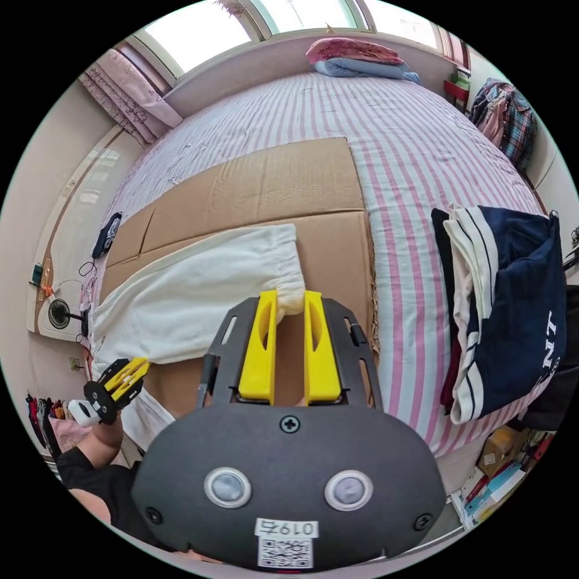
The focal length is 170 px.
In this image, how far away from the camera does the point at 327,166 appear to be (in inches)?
12.05

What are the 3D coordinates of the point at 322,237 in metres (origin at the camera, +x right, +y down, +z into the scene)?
(0.056, -0.094, 0.273)

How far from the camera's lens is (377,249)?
259 millimetres

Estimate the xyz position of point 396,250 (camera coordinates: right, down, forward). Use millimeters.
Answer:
(181, -72, 250)

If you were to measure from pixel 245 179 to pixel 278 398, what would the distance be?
0.480 meters

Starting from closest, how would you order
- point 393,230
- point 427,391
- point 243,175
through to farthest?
1. point 427,391
2. point 393,230
3. point 243,175

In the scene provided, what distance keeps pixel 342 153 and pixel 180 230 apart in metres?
0.461

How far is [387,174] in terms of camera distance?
0.924 ft

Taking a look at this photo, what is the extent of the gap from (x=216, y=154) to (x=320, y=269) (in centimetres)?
66.6

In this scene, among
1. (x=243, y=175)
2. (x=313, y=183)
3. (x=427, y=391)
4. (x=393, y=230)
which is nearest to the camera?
(x=427, y=391)

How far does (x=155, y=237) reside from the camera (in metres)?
0.435

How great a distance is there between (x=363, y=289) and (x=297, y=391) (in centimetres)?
18.4

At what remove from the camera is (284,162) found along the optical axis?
0.342 meters

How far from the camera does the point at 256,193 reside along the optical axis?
13.39 inches

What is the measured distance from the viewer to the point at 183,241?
0.376 m

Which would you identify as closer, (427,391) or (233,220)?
(427,391)

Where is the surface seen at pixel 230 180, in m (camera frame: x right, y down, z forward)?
(-0.162, -0.304, 0.380)

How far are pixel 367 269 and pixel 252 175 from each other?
357mm

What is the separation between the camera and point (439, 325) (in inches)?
8.12

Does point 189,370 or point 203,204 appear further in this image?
point 203,204

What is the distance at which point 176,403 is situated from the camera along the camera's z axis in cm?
28.9

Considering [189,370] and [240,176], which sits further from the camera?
[240,176]

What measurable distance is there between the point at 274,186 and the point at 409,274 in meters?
0.323
